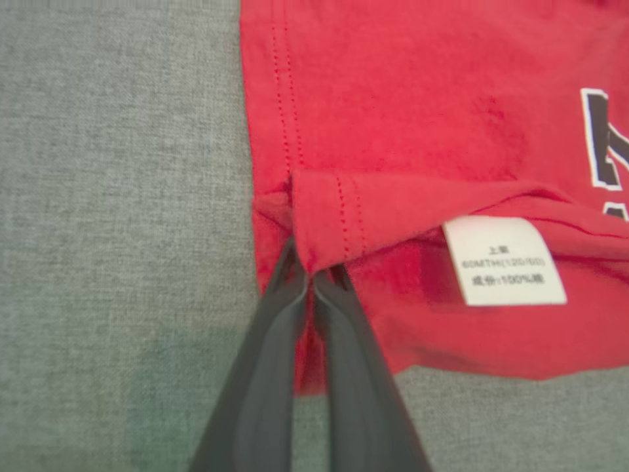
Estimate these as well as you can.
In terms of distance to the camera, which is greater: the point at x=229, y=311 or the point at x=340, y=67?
The point at x=340, y=67.
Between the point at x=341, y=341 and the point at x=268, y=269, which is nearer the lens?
I'd say the point at x=341, y=341.
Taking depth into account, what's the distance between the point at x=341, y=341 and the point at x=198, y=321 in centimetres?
They're about 5.0 centimeters apart.
